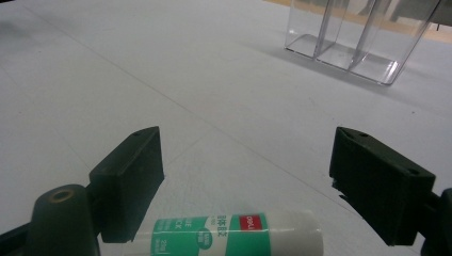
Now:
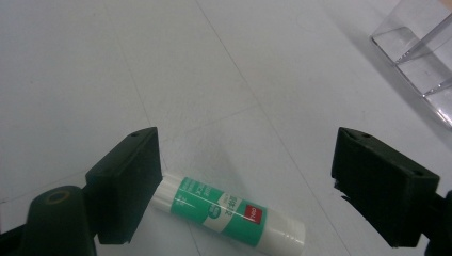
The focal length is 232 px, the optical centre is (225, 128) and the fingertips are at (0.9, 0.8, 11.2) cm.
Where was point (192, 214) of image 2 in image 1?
[180, 254]
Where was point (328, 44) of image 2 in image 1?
[254, 63]
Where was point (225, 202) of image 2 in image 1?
[213, 223]
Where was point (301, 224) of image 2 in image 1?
[307, 211]
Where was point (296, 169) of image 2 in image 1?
[277, 168]
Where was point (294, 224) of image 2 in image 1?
[300, 214]
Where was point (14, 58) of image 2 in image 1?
out of view
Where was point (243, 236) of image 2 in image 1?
[250, 251]
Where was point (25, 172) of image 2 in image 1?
out of view
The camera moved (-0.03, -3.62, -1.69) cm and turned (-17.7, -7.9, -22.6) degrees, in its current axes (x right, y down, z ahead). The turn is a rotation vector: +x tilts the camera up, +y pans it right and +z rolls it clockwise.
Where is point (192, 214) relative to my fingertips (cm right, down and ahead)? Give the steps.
Match in image 1: (180, 254)
Lens distortion: small
Corrected for the turn = (180, 254) rotated by (17.7, 7.9, 22.6) degrees = (188, 155)
Shift in y = 155 - 214 = -59 px
Pixels from centre = 155 - 128 = 27 px
Depth = (focal length * move down - pixels from centre * move ahead) / shift = (232 * (-3.62) - 27 * (-1.69)) / (-59) = (-839.84 - (-45.63)) / (-59) = -794.21 / (-59) = 13.5 cm
Right of the camera = (x - centre x) * depth / focal length = (192 - 225) * 13.5 / 232 = -1.9 cm
Down from the camera = (y - centre y) * depth / focal length = (214 - 128) * 13.5 / 232 = 5.0 cm
From the fingertips = (right, down, depth) - fingertips = (-1.9, 5.0, 13.5) - (0.9, 0.8, 11.2) = (-2.8, 4.2, 2.3) cm
Would closing now pinch that exact spot? no
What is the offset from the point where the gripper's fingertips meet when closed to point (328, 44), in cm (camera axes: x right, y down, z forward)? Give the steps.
Match in image 1: (254, 63)
Lens distortion: small
Corrected for the turn = (254, 63) rotated by (17.7, 7.9, 22.6) degrees = (336, 0)
Shift in y = 0 - 44 = -44 px
Pixels from centre = 0 - 128 = -128 px
Depth = (focal length * move down - pixels from centre * move ahead) / shift = (232 * (-3.62) - (-128) * (-1.69)) / (-44) = (-839.84 - 216.32) / (-44) = -1056.16 / (-44) = 24.0 cm
Right of the camera: about 10.9 cm
Down from the camera: about -8.8 cm
From the fingertips = (right, down, depth) - fingertips = (10.9, -8.8, 24.0) - (0.9, 0.8, 11.2) = (10.0, -9.6, 12.8) cm
Would closing now pinch that exact spot? no
